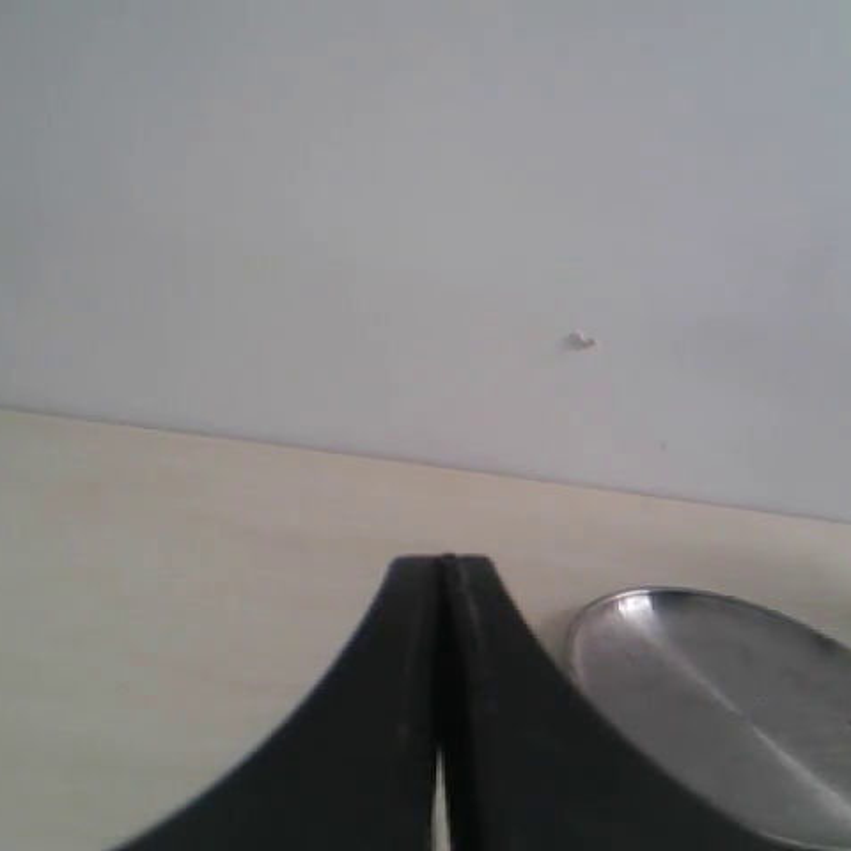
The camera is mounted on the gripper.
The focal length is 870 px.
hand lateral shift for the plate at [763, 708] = right: 17.3 cm
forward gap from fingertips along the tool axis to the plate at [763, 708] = 28.3 cm
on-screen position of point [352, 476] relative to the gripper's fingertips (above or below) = above
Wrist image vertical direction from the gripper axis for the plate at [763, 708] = down
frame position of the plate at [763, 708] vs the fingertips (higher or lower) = lower
